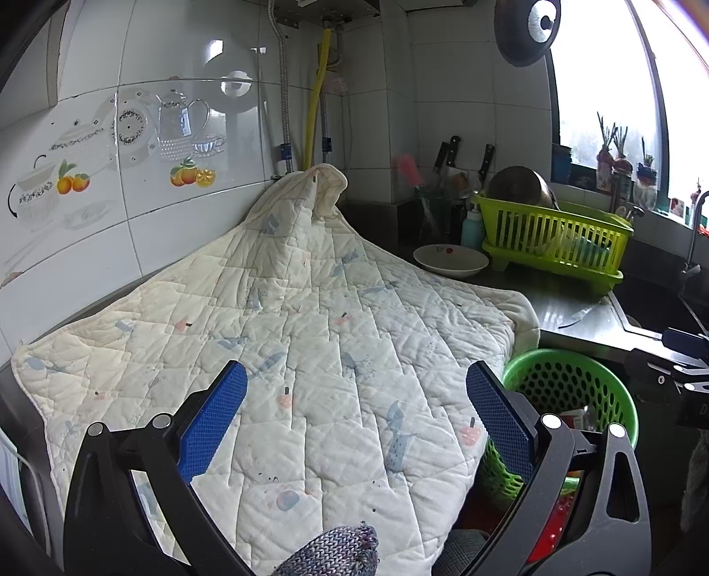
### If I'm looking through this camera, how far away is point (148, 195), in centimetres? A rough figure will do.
Roughly 35 centimetres.

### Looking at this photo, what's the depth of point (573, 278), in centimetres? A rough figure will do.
Roughly 56 centimetres.

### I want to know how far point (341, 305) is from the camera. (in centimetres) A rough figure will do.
Roughly 49 centimetres.

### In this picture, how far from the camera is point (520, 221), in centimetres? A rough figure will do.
Roughly 53 centimetres.

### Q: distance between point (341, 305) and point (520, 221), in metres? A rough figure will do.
Roughly 0.44 metres.

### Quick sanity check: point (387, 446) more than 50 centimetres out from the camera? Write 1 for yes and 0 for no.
0

